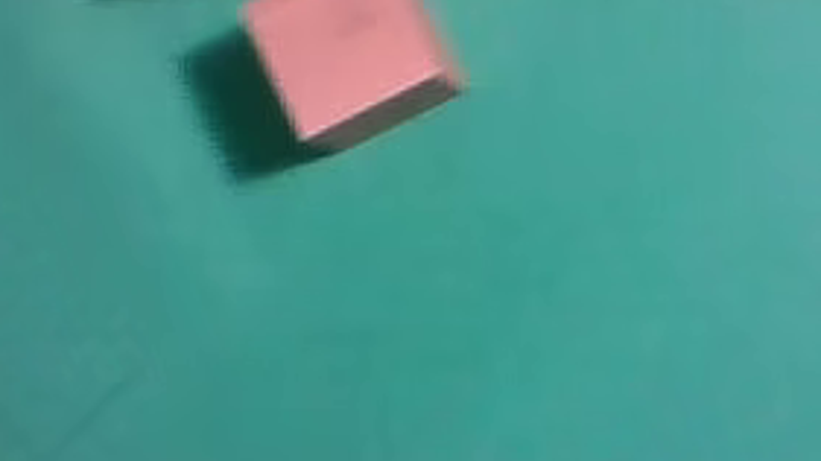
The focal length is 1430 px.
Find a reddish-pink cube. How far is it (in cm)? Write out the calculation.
Pixel: (354, 56)
Opposite edges: (276, 83), (425, 9)
Apparent size = √((425 - 276)² + (83 - 9)²) = 166 px
Real size ≈ 3.2 cm
Distance from the camera = focal length · real size / apparent size = 1430 · 3.2 / 166 = 27.6 cm
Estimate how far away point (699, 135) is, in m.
0.29
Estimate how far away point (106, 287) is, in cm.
31.3
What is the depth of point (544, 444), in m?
0.29
